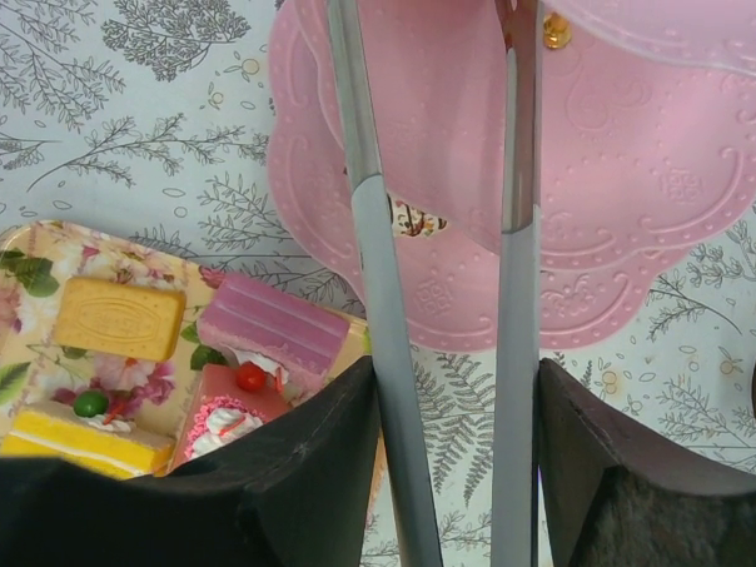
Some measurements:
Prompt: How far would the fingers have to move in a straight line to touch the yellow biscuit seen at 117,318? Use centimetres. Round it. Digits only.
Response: 21

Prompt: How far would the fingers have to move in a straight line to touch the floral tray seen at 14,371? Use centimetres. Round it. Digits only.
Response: 25

